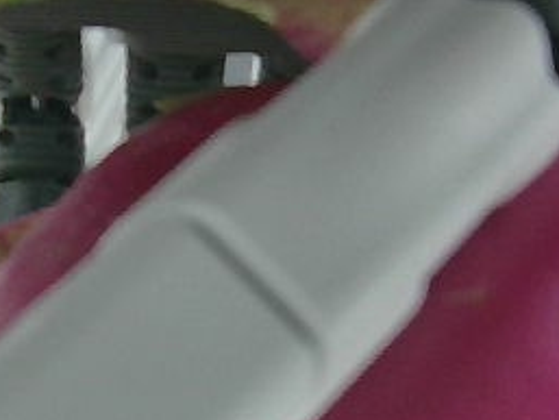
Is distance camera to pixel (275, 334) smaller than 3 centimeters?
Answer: No.
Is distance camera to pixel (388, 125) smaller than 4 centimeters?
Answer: No.
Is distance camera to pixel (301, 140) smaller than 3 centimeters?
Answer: No.
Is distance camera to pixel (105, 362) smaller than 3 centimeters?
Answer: No.
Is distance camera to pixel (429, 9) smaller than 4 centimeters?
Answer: No.
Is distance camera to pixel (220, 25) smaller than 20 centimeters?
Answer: Yes.
